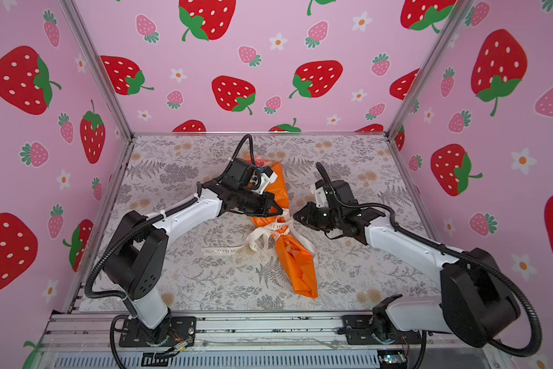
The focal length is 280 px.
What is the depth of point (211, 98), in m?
1.135
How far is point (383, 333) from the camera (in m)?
0.673
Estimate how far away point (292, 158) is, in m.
1.159
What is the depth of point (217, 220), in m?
0.969
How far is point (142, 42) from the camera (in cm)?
95.2
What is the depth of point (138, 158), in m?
1.158
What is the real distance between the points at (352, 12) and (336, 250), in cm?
77.1
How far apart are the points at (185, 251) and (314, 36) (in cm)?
84.1
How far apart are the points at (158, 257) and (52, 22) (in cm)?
76.7
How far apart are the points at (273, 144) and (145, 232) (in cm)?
79.6
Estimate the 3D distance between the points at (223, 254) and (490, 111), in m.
0.877
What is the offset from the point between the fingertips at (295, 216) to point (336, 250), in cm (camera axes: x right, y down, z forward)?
13.9, 11.6, 2.8
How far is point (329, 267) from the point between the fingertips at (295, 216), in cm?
19.0
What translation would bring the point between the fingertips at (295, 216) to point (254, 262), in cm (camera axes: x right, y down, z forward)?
-13.0, 14.6, -0.2
